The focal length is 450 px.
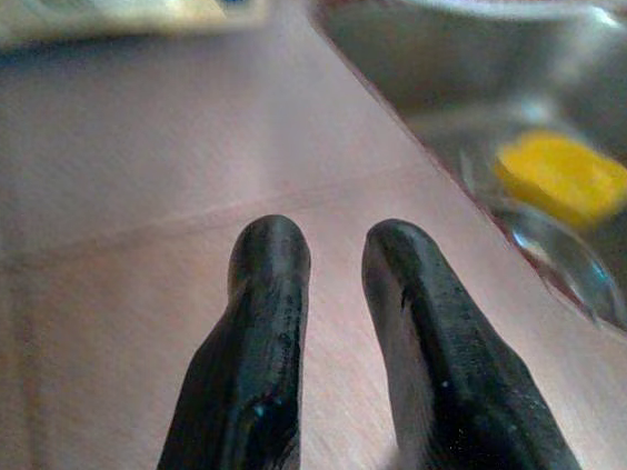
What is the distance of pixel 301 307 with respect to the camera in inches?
3.01

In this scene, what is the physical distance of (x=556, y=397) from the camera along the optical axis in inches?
6.20

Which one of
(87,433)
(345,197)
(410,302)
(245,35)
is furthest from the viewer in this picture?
(245,35)

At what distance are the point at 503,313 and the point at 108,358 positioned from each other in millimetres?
142

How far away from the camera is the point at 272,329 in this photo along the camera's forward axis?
2.61 inches

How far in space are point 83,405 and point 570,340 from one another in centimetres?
17.3

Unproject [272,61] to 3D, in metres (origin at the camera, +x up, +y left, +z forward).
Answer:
(0.096, 0.022, 0.246)

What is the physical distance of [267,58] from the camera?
247mm

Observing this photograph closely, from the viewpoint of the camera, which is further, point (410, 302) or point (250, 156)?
point (250, 156)

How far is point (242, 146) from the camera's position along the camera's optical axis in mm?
198

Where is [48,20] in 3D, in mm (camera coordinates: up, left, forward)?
(87, 107, 178)

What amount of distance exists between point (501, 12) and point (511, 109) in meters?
0.14

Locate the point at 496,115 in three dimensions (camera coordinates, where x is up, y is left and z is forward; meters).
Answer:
(0.140, -0.214, 0.520)

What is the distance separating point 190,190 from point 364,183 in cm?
7.6

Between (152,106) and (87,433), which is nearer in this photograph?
(87,433)

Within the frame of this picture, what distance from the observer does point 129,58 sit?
0.22m

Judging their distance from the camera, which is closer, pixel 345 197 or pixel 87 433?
pixel 87 433

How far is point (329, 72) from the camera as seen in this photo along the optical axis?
0.25m

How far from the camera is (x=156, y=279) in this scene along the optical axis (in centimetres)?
14.9

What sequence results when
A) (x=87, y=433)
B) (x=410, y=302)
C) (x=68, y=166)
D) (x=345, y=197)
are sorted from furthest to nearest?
(x=345, y=197), (x=68, y=166), (x=87, y=433), (x=410, y=302)

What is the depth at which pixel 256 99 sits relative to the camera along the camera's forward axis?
0.22 metres

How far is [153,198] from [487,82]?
1.436 ft

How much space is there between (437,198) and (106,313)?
148 mm
